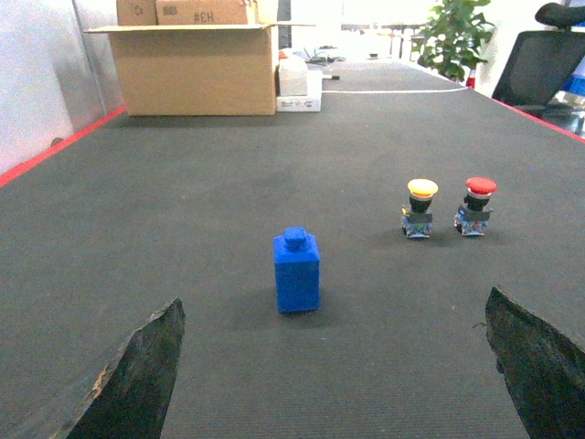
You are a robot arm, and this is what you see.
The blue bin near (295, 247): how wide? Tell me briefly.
Close to 4.4 centimeters.
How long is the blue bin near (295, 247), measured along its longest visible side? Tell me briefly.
That's around 9.3 centimeters.
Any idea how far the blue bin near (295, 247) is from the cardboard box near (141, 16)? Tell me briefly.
Best guess: 98.8 centimeters.
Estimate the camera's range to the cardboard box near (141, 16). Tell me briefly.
It's roughly 101.7 centimeters from the lens.
